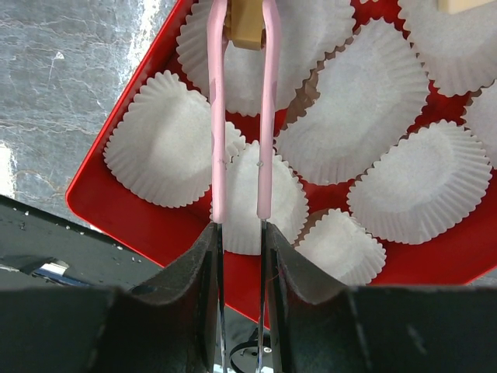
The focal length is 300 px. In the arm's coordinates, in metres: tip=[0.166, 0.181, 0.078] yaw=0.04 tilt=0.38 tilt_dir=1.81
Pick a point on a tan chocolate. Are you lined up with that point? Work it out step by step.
Tan chocolate: at (247, 26)
Spot straight below the gripper: (250, 174)
Offset right in the picture: about 0.001 m
Offset up in the picture: about 0.088 m
Picture right, in the arm's axes = (cos(yaw), sin(yaw)) = (cos(0.04), sin(0.04)) = (0.999, 0.040)
Picture up, in the arm's axes = (-sin(yaw), cos(yaw)) = (-0.040, 0.999)
Move = offset right * picture right + offset up * picture up = 0.001 * (0.999, 0.040) + 0.088 * (-0.040, 0.999) = (-0.003, 0.088) m
Goal = tip + move = (0.166, 0.181) + (-0.003, 0.088) = (0.163, 0.269) m
Length of the move = sqrt((-0.003)^2 + 0.088^2) = 0.088 m
Lined up (within 0.02 m)? 0.088 >= 0.02, so no
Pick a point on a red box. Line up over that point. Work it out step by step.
Red box: at (102, 210)
Spot straight below the gripper: (250, 174)
Offset right in the picture: about -0.080 m
Offset up in the picture: about -0.002 m
Picture right, in the arm's axes = (cos(yaw), sin(yaw)) = (cos(0.04), sin(0.04)) = (0.999, 0.040)
Picture up, in the arm's axes = (-sin(yaw), cos(yaw)) = (-0.040, 0.999)
Move = offset right * picture right + offset up * picture up = -0.080 * (0.999, 0.040) + (-0.002) * (-0.040, 0.999) = (-0.080, -0.005) m
Goal = tip + move = (0.166, 0.181) + (-0.080, -0.005) = (0.086, 0.176) m
Length of the move = sqrt((-0.080)^2 + (-0.005)^2) = 0.080 m
Lined up before moving (within 0.02 m)? 0.080 >= 0.02, so no
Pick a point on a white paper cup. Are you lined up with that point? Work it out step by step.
White paper cup: at (299, 47)
Spot straight below the gripper: (250, 174)
Offset right in the picture: about 0.025 m
Offset up in the picture: about 0.079 m
Picture right, in the arm's axes = (cos(yaw), sin(yaw)) = (cos(0.04), sin(0.04)) = (0.999, 0.040)
Picture up, in the arm's axes = (-sin(yaw), cos(yaw)) = (-0.040, 0.999)
Move = offset right * picture right + offset up * picture up = 0.025 * (0.999, 0.040) + 0.079 * (-0.040, 0.999) = (0.022, 0.080) m
Goal = tip + move = (0.166, 0.181) + (0.022, 0.080) = (0.188, 0.261) m
Length of the move = sqrt(0.022^2 + 0.080^2) = 0.083 m
Lined up (within 0.02 m)? 0.083 >= 0.02, so no
